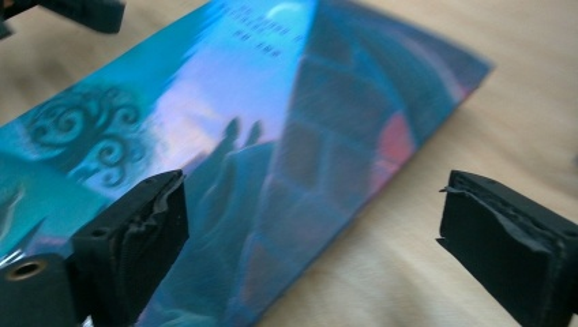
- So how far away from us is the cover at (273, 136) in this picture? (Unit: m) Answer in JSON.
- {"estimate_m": 0.15}
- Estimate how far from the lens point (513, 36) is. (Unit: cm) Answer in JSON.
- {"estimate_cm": 20}
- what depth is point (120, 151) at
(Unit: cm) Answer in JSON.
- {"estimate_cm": 15}
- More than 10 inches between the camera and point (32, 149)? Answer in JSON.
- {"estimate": false}
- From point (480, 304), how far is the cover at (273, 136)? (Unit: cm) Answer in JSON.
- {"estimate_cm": 12}
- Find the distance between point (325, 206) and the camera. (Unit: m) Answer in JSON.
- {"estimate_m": 0.14}
